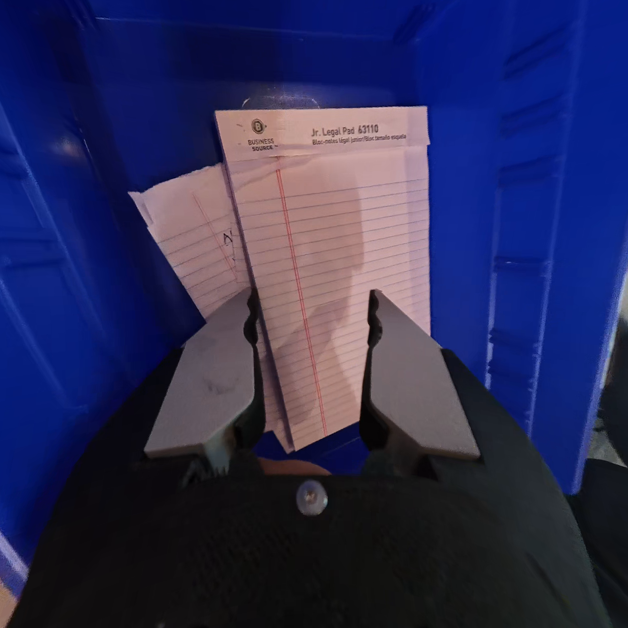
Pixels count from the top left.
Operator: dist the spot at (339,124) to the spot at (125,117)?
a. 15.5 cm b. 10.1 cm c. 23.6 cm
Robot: b. 10.1 cm
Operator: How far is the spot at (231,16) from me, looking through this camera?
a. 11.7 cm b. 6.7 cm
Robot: a. 11.7 cm
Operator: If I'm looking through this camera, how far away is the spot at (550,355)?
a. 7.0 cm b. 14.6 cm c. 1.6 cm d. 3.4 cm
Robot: b. 14.6 cm
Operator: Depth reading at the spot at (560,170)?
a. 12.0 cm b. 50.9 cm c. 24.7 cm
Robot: a. 12.0 cm
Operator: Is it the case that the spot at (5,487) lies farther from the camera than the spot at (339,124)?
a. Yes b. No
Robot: b. No
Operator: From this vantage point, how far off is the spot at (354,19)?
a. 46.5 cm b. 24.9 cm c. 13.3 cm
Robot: c. 13.3 cm
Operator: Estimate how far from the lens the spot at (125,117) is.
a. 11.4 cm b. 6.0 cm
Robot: a. 11.4 cm
